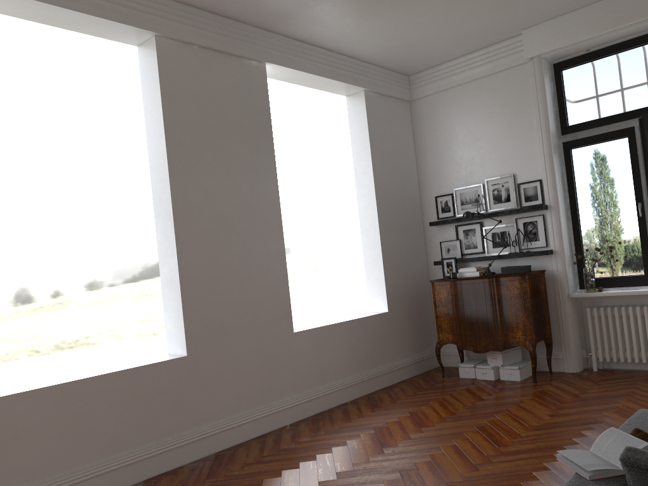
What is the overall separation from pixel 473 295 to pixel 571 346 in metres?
1.25

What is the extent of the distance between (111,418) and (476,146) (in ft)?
17.2

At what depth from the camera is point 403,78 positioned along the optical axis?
759 centimetres

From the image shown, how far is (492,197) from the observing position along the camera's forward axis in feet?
22.9

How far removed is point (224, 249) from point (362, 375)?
2.35 meters

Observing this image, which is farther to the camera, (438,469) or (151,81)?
(151,81)

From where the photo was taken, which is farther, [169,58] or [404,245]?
[404,245]

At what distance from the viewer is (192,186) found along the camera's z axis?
498cm

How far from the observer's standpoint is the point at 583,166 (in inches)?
257

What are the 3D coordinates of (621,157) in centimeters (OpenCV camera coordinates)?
(332, -109, 625)

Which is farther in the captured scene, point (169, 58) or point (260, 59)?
point (260, 59)

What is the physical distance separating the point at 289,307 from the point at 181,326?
4.11ft

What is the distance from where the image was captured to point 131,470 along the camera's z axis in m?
4.31

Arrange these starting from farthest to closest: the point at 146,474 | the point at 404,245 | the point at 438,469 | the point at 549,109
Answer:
the point at 404,245, the point at 549,109, the point at 146,474, the point at 438,469

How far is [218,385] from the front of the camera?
16.4ft

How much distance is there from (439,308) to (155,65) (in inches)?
165

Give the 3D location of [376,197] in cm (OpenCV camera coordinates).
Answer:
(66, -71, 698)

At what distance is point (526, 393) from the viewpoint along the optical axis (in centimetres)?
575

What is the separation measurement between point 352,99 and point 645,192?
353cm

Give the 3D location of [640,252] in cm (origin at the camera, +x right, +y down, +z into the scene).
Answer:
(348, -3, 618)

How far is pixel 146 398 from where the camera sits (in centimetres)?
447

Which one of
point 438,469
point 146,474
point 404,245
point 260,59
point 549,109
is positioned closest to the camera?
point 438,469

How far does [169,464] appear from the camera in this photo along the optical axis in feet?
14.9
